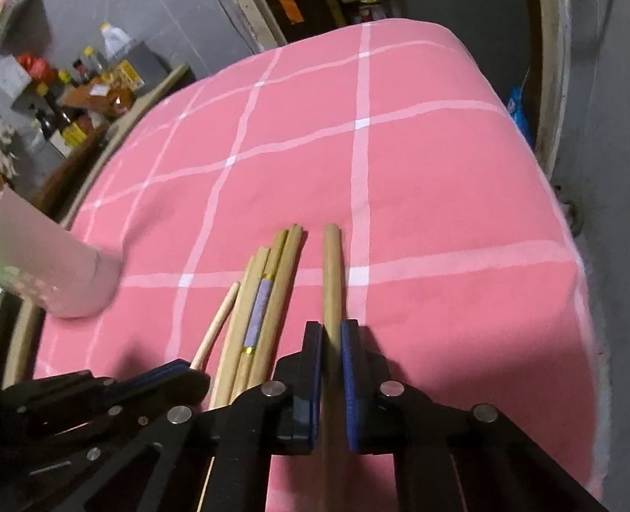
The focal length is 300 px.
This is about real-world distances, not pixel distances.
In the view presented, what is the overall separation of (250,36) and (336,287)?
729mm

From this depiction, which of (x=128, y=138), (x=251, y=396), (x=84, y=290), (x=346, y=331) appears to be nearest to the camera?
(x=251, y=396)

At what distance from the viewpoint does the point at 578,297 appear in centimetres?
9.0

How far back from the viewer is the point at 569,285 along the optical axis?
3.65 inches

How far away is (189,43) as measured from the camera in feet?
1.942

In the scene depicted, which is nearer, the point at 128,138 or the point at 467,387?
the point at 467,387

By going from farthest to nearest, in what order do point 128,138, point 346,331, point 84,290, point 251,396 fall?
point 128,138 → point 84,290 → point 346,331 → point 251,396

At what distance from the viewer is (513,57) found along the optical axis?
2.436ft

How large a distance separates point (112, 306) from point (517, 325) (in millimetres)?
271

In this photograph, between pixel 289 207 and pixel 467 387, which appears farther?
pixel 289 207

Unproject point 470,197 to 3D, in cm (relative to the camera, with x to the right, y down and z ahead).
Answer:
(7.5, -2.8, 13.1)

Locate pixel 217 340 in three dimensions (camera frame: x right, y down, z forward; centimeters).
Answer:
(-5.1, 4.4, 14.9)

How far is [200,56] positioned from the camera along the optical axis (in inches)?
24.81

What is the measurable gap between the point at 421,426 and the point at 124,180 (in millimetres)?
364

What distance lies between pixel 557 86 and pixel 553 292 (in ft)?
2.702

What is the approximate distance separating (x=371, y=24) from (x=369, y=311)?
32.6cm

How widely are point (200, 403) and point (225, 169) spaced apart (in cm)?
16.6

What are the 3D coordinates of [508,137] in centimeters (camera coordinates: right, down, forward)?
(11.0, -6.8, 13.8)

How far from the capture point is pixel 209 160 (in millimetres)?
238

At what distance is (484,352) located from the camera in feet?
0.318

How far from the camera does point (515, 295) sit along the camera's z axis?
0.102m

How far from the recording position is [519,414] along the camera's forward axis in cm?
7.9

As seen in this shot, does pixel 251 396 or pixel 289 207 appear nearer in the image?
pixel 251 396
